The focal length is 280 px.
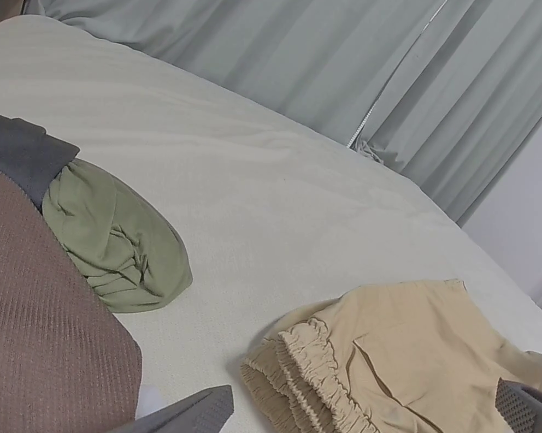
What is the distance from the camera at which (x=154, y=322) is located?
0.195 metres

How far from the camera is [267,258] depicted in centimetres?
30.9

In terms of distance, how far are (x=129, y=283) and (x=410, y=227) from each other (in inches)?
26.59

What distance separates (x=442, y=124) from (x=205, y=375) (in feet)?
5.739

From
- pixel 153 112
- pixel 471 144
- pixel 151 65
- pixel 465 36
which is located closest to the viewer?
pixel 153 112

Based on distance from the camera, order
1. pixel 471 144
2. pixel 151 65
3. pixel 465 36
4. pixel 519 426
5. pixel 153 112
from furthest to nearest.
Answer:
pixel 471 144, pixel 465 36, pixel 151 65, pixel 153 112, pixel 519 426

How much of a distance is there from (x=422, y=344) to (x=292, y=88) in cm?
113.3

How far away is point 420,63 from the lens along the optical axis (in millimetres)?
1153

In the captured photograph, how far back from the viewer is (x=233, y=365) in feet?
0.622

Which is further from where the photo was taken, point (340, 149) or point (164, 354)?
point (340, 149)

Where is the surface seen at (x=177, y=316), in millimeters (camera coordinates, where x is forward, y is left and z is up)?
(207, 72, -72)

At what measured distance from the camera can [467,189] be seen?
5.827 ft

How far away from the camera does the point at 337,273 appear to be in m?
0.343

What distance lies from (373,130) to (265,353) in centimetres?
141.2

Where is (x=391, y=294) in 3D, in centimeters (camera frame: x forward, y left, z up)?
(28.2, -12.9, -8.6)

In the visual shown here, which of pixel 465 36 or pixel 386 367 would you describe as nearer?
pixel 386 367

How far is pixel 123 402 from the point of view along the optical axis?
0.125 metres

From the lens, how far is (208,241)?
0.292 meters

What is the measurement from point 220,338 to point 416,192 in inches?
53.52

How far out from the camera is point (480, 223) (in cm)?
180.7

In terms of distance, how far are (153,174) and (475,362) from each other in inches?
18.31

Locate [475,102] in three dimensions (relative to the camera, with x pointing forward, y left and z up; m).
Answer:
(1.336, -1.154, 0.722)

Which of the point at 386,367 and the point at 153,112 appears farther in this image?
the point at 153,112
